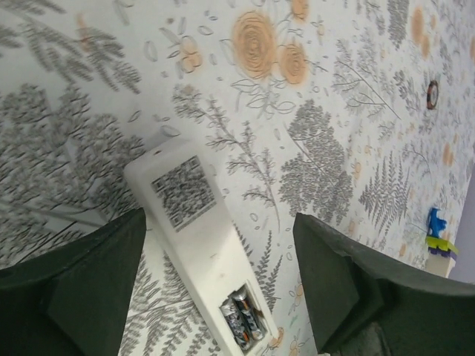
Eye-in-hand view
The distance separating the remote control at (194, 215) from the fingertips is 1.4 cm.
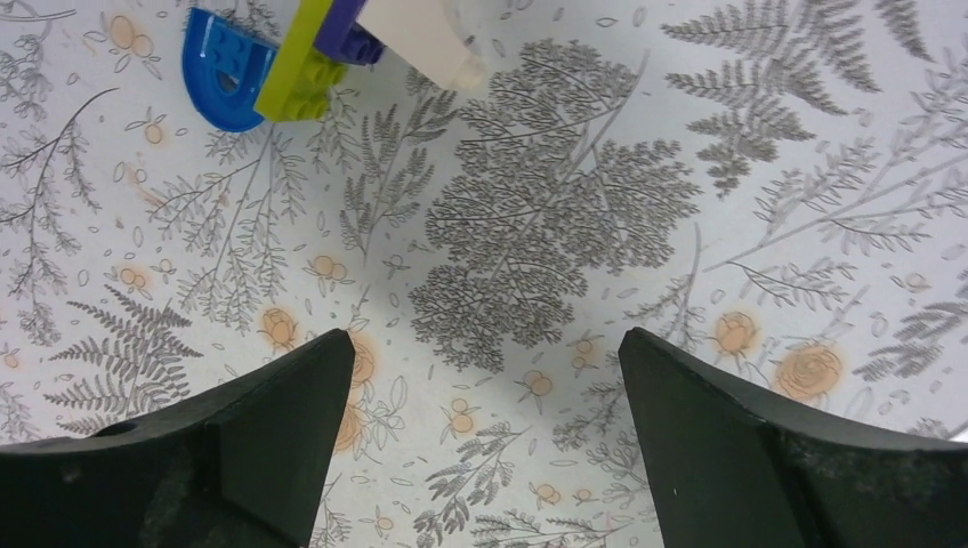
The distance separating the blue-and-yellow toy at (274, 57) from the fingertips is 14.2 cm.
